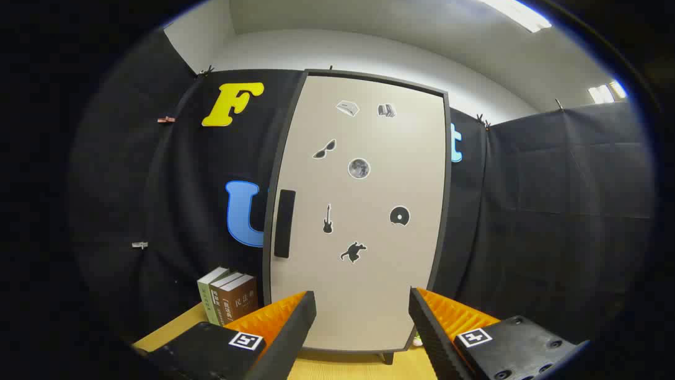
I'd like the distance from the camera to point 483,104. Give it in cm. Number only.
124.3
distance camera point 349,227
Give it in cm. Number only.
39.3
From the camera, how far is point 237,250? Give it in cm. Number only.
83.4
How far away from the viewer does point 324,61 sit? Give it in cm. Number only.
109.9
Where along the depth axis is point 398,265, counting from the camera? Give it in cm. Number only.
38.7
